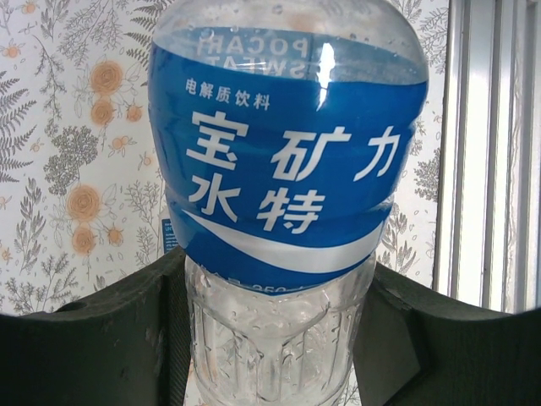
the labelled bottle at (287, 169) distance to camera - 6.0 centimetres
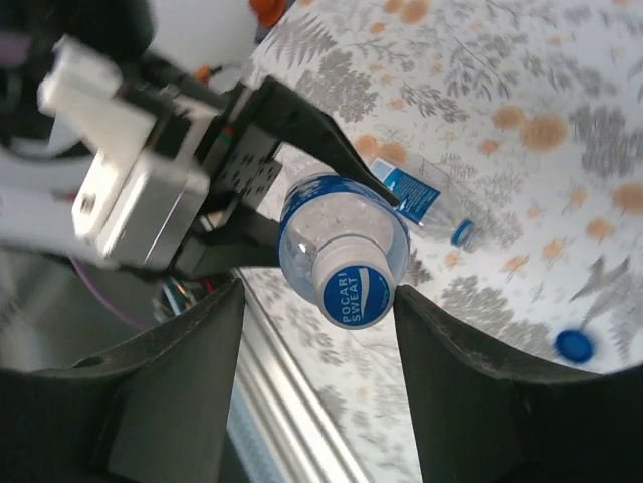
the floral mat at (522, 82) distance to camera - 44.0 centimetres
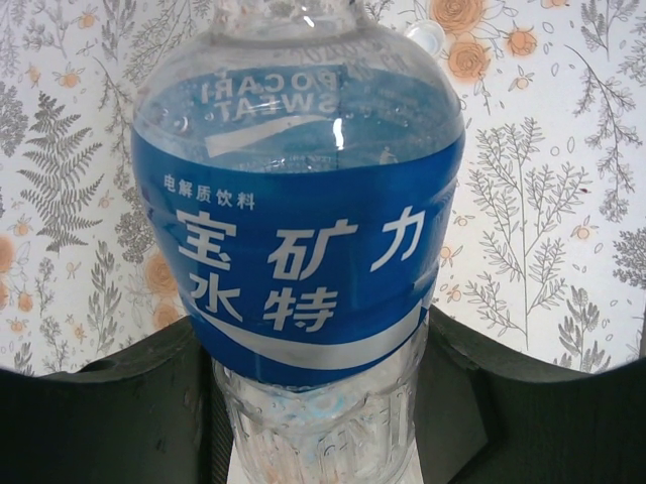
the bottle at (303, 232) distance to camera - 5.7 centimetres
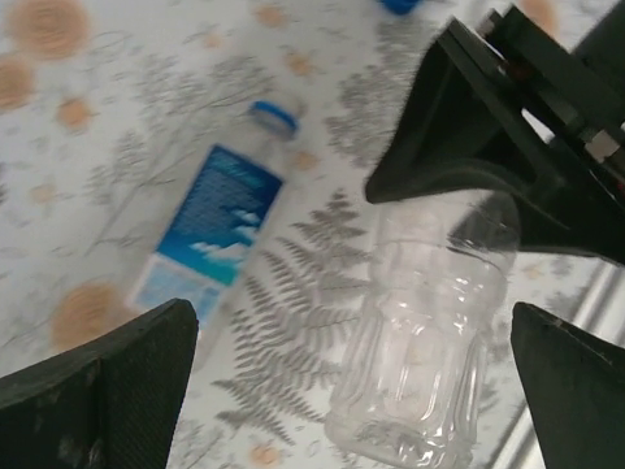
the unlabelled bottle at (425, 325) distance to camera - 20.0 centimetres
